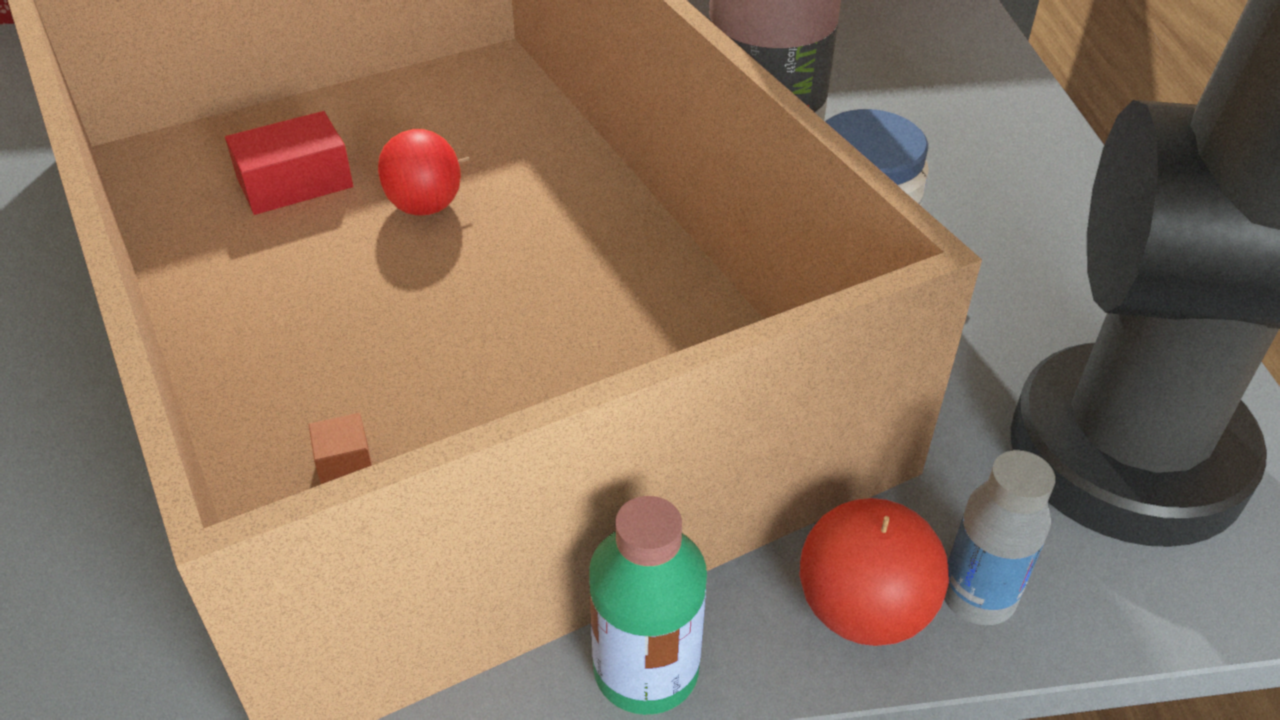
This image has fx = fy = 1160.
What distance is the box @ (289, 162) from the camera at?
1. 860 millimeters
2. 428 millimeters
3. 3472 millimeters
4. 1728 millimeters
1.
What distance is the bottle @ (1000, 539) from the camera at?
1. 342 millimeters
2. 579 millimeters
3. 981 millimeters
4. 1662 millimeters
2.
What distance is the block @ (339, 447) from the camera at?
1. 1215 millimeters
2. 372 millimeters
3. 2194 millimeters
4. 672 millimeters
4.
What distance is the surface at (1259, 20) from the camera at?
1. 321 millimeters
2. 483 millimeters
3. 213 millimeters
2.
